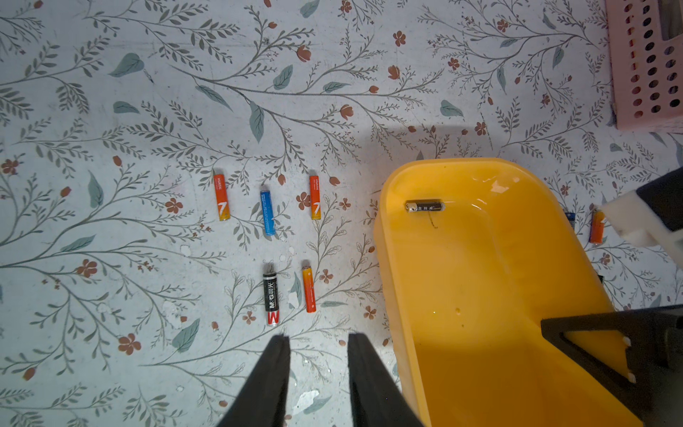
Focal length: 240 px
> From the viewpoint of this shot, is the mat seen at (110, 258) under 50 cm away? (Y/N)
Y
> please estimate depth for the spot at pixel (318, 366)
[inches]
9.8 in
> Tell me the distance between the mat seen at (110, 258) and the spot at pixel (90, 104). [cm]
13.8 cm
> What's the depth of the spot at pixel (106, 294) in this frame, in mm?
222 mm
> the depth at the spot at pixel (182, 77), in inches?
9.5 in
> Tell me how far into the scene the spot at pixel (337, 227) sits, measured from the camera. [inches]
10.2 in
